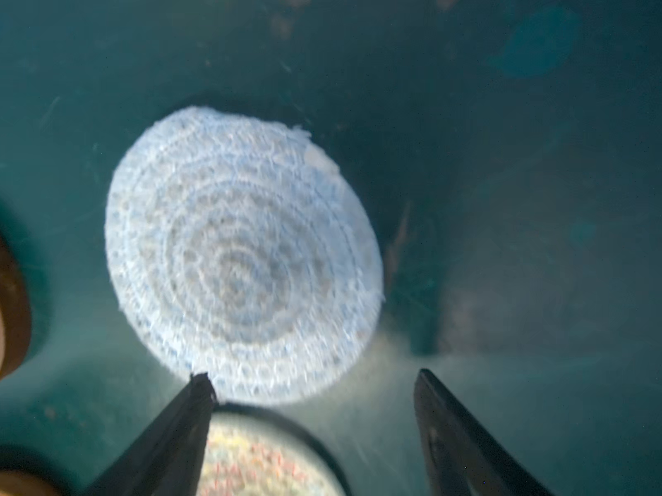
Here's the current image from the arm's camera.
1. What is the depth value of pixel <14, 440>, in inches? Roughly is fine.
Maybe 6 in.
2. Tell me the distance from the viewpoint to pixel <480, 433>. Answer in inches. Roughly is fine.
Estimated at 3 in.
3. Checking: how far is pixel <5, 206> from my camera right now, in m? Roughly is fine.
About 0.10 m from the camera.
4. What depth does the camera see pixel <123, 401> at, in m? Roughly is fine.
0.13 m.
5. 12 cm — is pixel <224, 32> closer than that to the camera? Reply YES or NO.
YES
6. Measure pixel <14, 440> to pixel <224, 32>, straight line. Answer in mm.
About 231 mm, straight-line.
